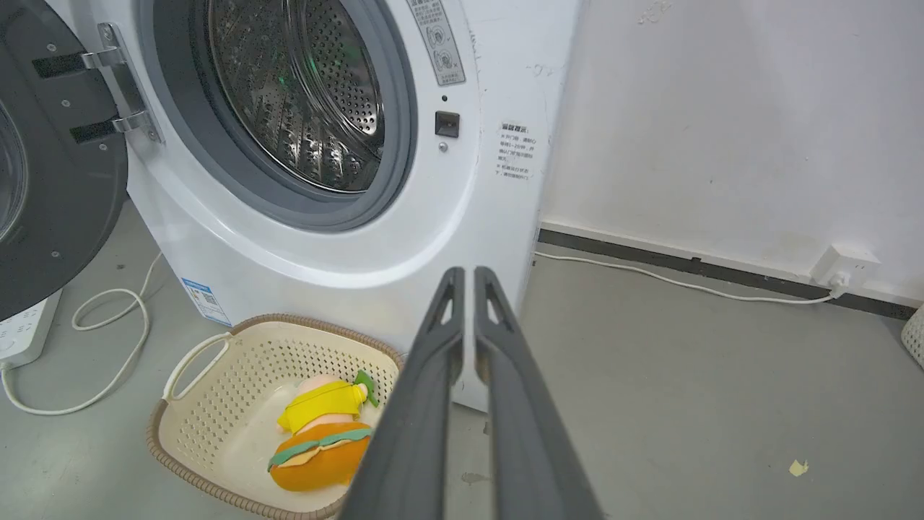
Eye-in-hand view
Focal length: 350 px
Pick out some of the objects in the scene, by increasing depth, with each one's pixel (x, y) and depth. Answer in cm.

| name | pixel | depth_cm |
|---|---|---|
| white washing machine | [431, 246] | 41.1 |
| orange hamburger plush toy | [328, 443] | 47.0 |
| beige laundry basket | [219, 434] | 53.4 |
| white power adapter | [842, 268] | 74.8 |

